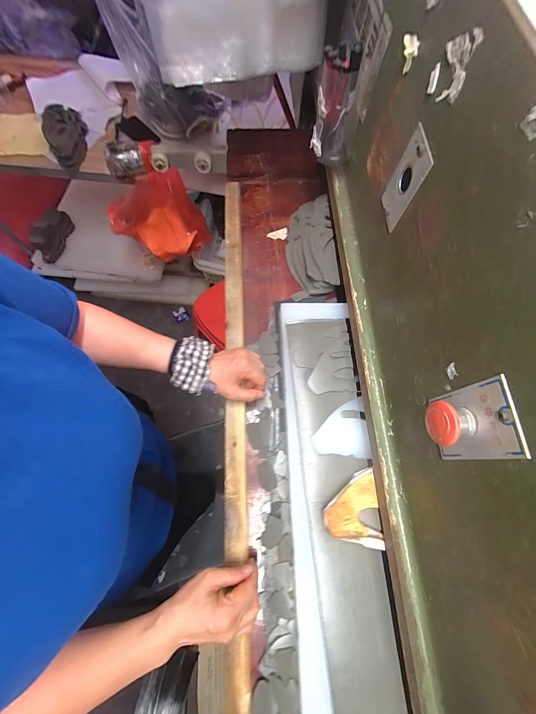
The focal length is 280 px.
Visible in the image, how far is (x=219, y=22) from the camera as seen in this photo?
454 mm

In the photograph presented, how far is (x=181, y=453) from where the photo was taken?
120.7 centimetres

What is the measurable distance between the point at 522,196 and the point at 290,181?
0.575 meters

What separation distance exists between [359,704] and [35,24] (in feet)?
8.422

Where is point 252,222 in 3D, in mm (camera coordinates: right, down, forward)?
(-35, -288, 620)

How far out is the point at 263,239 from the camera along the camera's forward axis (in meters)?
0.606

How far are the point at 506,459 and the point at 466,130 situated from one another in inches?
10.93

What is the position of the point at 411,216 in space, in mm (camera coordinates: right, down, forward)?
(166, -159, 334)

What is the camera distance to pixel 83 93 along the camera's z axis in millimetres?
966

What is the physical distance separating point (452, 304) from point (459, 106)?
17.3 cm

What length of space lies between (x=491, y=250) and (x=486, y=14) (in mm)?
180

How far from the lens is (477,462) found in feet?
0.764

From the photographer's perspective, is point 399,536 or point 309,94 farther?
point 309,94

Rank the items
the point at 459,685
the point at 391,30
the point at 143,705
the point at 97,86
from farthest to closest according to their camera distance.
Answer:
the point at 97,86 → the point at 143,705 → the point at 391,30 → the point at 459,685

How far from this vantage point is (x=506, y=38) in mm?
215

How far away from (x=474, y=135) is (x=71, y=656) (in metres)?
0.623

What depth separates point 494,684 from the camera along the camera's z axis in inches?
8.39

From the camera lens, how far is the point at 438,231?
0.288 m

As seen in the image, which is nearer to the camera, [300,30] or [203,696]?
[300,30]

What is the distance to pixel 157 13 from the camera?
40.9 centimetres

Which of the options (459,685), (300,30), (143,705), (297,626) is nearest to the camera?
(459,685)

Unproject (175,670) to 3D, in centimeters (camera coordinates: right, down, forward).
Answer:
(-23.8, 80.8, 65.5)

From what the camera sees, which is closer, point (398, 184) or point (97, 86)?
point (398, 184)
